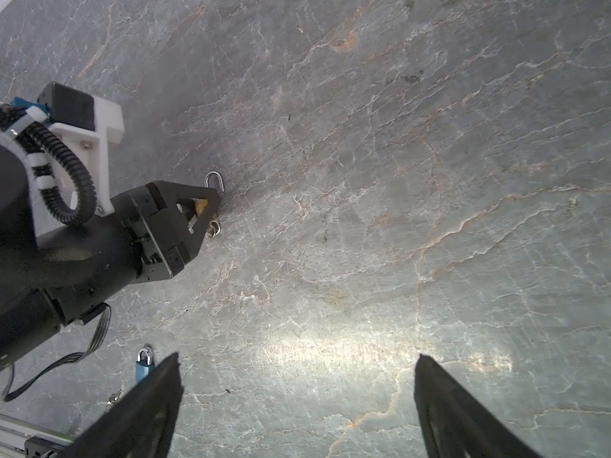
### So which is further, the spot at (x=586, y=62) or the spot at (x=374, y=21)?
spot at (x=374, y=21)

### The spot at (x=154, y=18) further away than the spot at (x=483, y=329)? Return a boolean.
True

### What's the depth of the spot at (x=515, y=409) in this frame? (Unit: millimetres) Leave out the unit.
201

